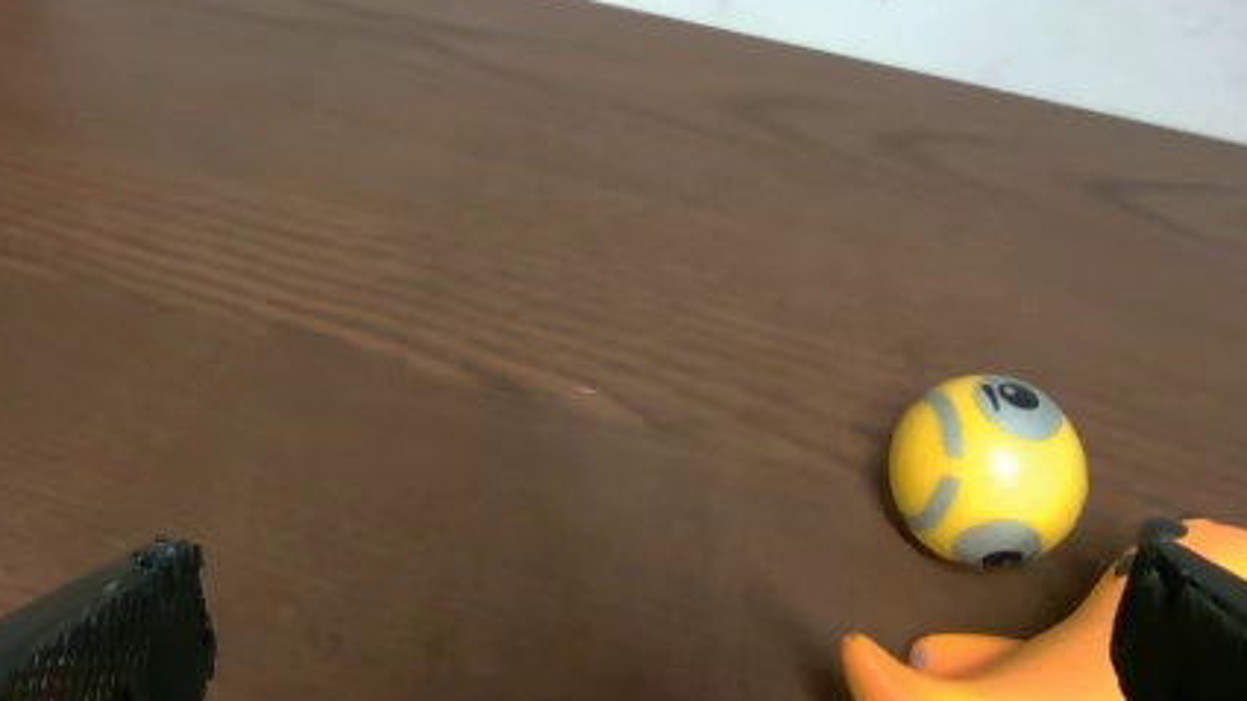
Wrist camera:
I'm wondering whether the yellow ball is less wide than 3cm. (Y/N)
N
